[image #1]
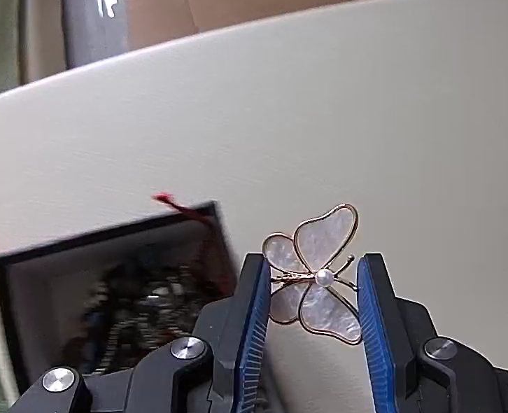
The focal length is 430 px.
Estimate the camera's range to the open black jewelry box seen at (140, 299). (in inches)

7.1

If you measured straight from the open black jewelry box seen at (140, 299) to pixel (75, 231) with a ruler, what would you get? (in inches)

2.6

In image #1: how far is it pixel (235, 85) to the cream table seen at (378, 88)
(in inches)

3.4

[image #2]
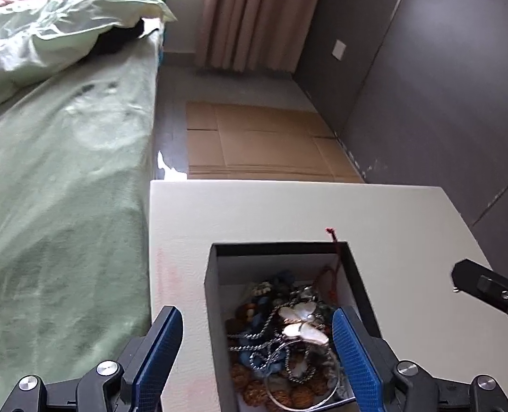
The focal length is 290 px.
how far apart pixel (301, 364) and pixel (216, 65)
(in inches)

61.9

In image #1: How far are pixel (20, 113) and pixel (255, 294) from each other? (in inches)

8.3

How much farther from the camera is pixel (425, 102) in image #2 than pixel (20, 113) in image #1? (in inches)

21.5

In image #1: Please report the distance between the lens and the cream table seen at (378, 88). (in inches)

9.8

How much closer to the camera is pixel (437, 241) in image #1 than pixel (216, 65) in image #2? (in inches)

48.6

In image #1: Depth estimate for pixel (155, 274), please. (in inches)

7.7

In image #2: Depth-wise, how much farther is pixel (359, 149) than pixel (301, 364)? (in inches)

38.1

